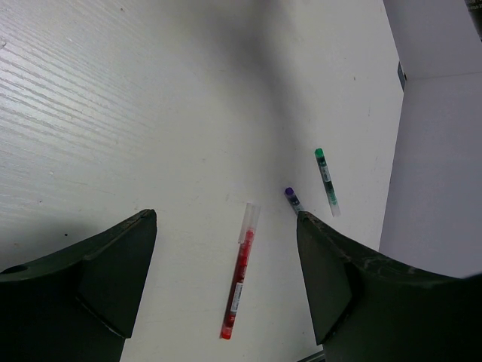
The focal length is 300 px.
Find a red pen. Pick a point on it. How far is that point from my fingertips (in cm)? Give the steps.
Where the fingertips would meet: at (224, 217), depth ≈ 14.9 cm
Red pen: at (251, 214), depth ≈ 32.0 cm
Ahead = object depth - fingertip depth = 32.0 - 14.9 = 17.1 cm
Right of the fingertips ≈ 2.3 cm
Down from the fingertips ≈ 1.6 cm
Total distance = √(ahead² + right² + down²) = √(17.1² + 2.3² + 1.6²) = 17.3 cm
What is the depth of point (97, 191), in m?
0.191
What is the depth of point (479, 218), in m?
0.702
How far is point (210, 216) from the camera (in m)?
0.273
